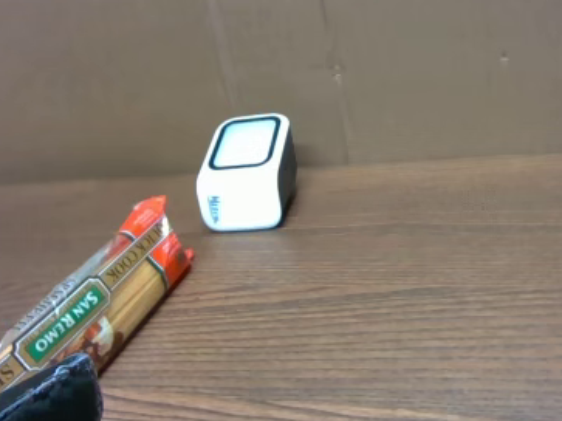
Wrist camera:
Measured from the camera, the closer of pixel (90, 282) and pixel (346, 367) is pixel (346, 367).
Between pixel (294, 123) and pixel (494, 54), the greater distance from the camera belongs to pixel (294, 123).
In this image, the depth of pixel (301, 64) is roughly 61.2 centimeters.
